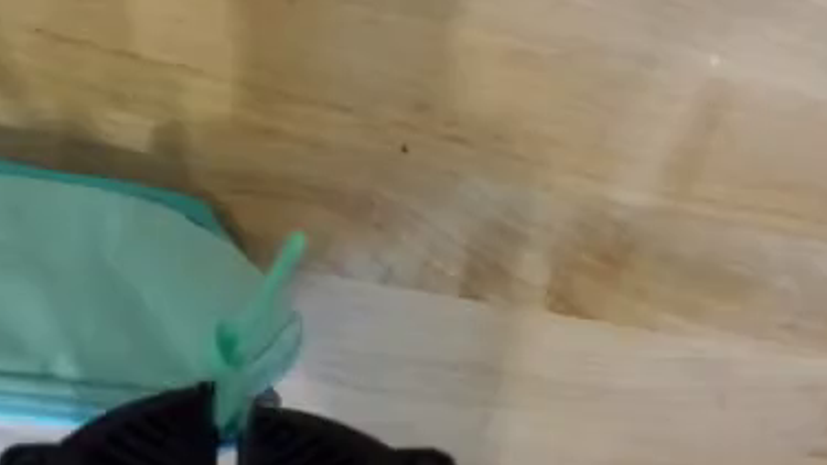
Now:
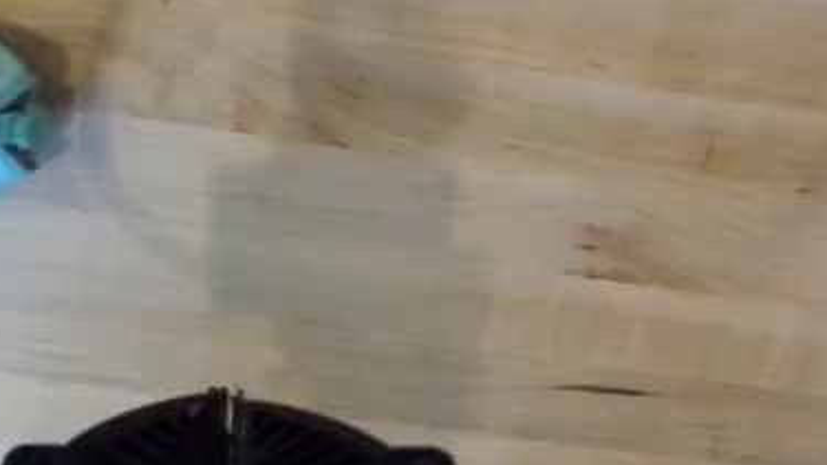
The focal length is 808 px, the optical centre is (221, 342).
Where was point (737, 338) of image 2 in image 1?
out of view
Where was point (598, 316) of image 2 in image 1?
out of view
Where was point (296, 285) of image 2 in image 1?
[498, 456]
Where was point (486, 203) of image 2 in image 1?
[741, 382]
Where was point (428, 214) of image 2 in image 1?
[670, 391]
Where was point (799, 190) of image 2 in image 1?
out of view
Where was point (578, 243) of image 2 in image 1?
out of view
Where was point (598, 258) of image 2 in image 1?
out of view
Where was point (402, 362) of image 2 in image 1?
out of view
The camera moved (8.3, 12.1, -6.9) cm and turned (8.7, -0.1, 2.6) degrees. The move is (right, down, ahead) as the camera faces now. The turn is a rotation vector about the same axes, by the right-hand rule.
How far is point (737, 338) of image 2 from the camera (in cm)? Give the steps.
In image 1: out of view, so can't triangulate
Depth ≈ 41.5 cm
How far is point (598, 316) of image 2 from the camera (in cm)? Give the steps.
In image 1: out of view, so can't triangulate
Depth ≈ 40.9 cm
